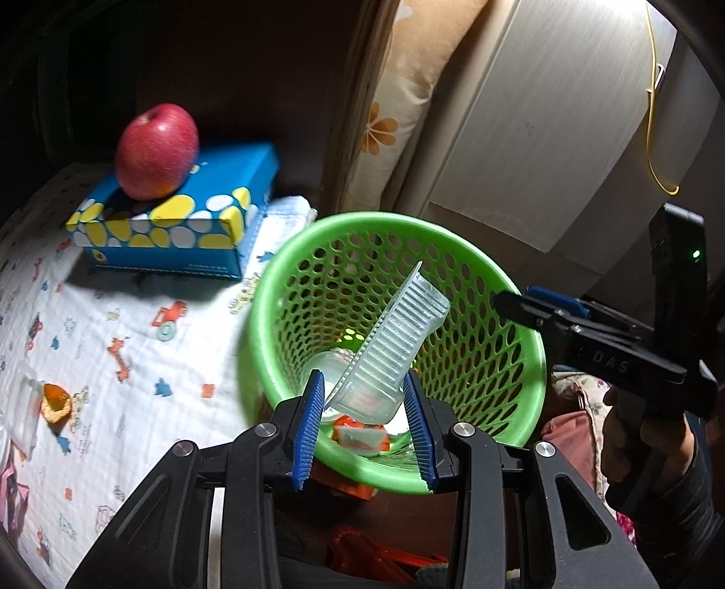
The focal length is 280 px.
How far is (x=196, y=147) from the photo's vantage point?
19.2cm

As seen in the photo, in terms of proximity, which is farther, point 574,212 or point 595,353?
point 574,212

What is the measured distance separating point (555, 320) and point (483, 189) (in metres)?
0.494

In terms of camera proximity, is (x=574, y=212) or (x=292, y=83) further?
(x=574, y=212)

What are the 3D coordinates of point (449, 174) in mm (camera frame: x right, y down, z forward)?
(182, -277, 512)

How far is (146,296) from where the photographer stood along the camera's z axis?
22.6 cm

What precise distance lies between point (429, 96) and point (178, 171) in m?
0.525

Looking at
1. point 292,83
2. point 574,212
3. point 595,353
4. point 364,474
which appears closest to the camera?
point 595,353

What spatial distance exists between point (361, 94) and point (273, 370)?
0.313 m

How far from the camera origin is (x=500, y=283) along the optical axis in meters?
0.281

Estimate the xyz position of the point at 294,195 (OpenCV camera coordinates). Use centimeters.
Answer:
(-8.9, -14.8, 34.0)

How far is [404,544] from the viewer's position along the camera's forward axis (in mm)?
580

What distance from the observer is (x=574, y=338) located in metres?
0.105

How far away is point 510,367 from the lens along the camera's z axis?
258mm

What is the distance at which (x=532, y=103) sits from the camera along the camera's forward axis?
0.339 metres

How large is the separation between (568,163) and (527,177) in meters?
0.109

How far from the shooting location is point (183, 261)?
0.748 ft
